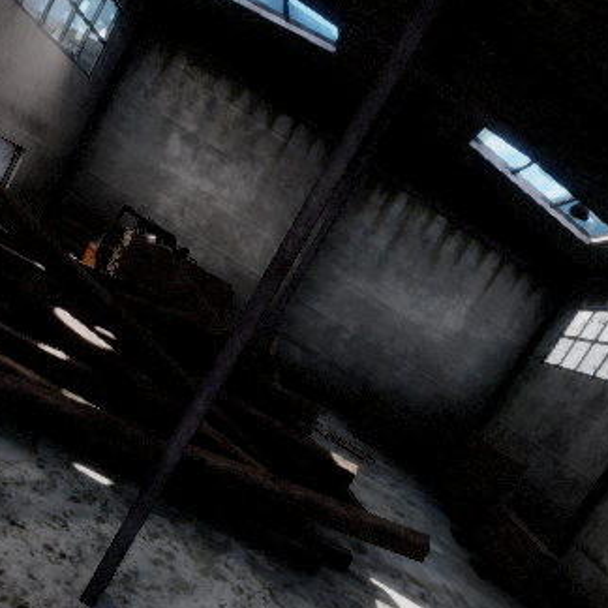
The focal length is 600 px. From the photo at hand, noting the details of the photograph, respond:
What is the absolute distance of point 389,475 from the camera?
14.5m

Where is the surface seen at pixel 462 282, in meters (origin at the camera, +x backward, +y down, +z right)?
(-20.35, -0.61, 5.31)

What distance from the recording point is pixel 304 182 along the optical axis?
20.3m

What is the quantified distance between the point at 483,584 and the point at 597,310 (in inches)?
424

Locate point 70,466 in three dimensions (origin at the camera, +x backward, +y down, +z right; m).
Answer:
(-6.06, 1.69, -2.41)

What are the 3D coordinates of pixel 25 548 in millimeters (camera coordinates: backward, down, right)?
(-4372, 1870, -2128)

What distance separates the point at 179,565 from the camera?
5.28 metres

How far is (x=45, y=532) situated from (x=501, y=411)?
17.4m

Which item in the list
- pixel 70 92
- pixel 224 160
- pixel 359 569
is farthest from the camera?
pixel 224 160

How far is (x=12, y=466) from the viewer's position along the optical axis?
545 centimetres

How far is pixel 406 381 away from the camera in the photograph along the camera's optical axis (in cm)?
2038

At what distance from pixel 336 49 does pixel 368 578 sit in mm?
13767

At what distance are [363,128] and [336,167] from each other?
11.3 inches

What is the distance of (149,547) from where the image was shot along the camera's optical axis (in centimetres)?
533

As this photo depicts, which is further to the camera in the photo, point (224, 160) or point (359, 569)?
point (224, 160)

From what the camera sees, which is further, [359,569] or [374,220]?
[374,220]

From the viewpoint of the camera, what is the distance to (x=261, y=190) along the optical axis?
20.3 meters

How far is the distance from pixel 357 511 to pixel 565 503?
29.3 ft

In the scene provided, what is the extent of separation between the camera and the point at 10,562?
4.14m

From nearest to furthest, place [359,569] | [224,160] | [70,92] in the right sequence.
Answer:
[359,569], [70,92], [224,160]

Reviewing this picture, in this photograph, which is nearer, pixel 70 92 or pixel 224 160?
pixel 70 92

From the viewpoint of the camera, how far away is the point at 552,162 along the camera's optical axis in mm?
12167

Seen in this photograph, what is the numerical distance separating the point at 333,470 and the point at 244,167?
13977 mm
